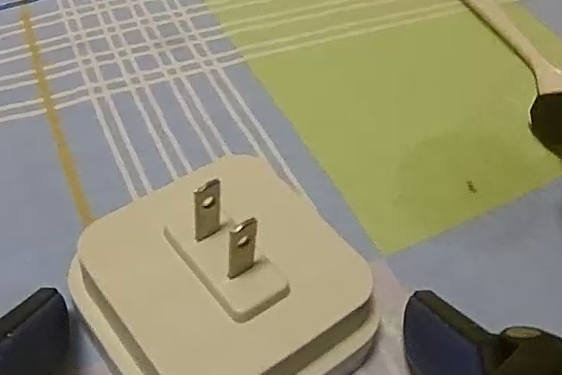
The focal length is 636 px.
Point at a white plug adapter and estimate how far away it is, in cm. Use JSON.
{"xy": [224, 340], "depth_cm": 12.9}
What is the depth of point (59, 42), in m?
0.246
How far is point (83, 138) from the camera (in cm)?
21.1
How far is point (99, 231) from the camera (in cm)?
14.9
